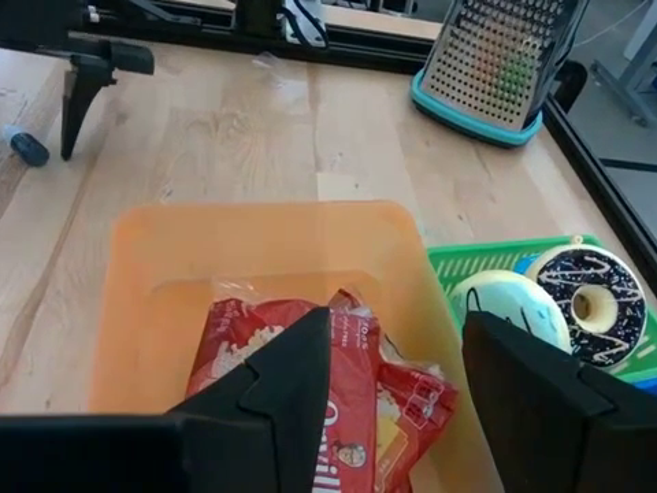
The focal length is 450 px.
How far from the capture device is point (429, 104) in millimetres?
495

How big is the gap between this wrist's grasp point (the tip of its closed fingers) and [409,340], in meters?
0.193

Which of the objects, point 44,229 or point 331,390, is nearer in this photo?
point 331,390

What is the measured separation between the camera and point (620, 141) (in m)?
2.261

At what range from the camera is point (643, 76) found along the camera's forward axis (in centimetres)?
262.6

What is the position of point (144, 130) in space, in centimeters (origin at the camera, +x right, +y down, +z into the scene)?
(-17.0, -10.7, 41.8)

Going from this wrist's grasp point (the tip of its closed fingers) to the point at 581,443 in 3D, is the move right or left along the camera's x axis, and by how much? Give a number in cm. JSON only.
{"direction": "right", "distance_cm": 1.8}

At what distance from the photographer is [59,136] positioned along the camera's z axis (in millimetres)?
396

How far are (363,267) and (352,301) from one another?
8.1cm

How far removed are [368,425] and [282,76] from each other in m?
0.425

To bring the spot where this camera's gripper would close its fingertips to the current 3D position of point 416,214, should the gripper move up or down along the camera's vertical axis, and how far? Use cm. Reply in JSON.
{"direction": "up", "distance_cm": 4.8}

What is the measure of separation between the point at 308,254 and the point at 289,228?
0.030 metres

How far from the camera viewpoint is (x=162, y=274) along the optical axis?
308 millimetres

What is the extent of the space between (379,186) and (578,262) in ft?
0.638

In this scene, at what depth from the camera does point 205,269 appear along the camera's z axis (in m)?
0.316

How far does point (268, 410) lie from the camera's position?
60 mm

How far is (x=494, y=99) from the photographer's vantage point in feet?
1.539

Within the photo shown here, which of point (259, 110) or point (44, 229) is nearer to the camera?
point (44, 229)

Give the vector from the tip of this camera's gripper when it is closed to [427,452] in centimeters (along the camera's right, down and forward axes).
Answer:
(4.0, 9.8, 13.9)

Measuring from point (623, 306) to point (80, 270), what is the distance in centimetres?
36.1

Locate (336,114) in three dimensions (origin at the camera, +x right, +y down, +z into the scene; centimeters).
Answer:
(0.9, -14.5, 48.7)

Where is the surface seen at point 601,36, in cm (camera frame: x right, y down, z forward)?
(200.3, -154.2, 310.9)

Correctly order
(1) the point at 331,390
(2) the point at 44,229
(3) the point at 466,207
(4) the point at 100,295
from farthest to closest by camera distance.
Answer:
(3) the point at 466,207 → (2) the point at 44,229 → (4) the point at 100,295 → (1) the point at 331,390

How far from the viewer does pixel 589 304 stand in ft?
0.900

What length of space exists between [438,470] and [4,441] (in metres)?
0.252

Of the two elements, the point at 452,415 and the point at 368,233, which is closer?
the point at 452,415

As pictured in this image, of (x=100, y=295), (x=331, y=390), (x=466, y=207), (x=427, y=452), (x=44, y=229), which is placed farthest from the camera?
(x=466, y=207)
